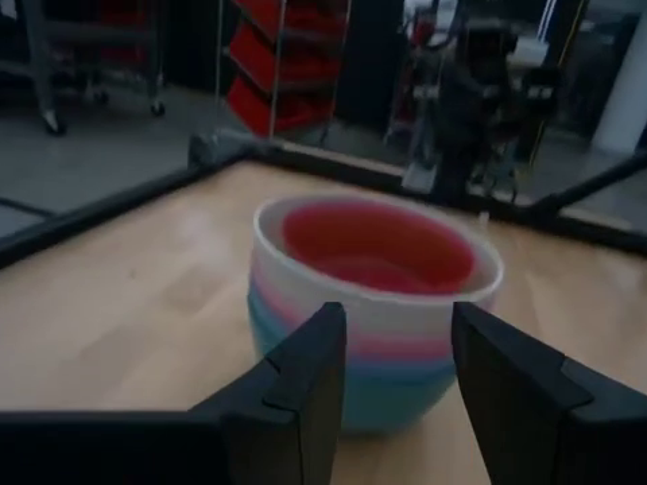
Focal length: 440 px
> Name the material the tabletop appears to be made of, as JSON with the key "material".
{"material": "wood"}
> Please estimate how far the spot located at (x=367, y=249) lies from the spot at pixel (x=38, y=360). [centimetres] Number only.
23
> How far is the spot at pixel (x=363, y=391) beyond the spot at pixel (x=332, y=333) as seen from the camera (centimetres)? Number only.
13
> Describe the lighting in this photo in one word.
Dim
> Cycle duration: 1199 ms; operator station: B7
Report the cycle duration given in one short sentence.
The cycle duration is 1199 ms.
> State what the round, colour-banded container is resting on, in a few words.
On a light brown tabletop
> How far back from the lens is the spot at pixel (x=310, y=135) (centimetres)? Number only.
399
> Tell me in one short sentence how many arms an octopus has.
An octopus has eight arms.
